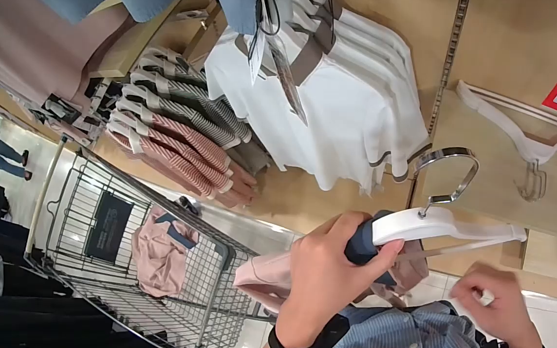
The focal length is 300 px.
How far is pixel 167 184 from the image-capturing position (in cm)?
192.4

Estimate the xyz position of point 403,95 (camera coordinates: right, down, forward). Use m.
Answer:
(0.246, -0.164, 0.555)

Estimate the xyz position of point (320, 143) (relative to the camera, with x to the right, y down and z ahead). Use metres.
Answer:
(0.115, -0.085, 0.834)

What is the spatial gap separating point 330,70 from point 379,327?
473mm

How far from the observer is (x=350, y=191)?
4.585 feet

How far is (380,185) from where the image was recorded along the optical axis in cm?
115.6

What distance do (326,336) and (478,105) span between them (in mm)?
640

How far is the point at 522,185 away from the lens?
522mm

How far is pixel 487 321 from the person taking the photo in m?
0.233

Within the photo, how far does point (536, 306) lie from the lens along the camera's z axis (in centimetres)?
96.8

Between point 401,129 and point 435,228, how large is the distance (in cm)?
35.4

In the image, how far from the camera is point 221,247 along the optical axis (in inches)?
29.58

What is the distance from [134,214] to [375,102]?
1.108 meters

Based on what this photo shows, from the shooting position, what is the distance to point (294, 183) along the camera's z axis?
154.4cm

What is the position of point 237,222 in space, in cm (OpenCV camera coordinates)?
(-24.5, 27.2, 171.8)

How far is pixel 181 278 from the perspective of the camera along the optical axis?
3.762ft

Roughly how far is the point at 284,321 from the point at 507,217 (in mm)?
543
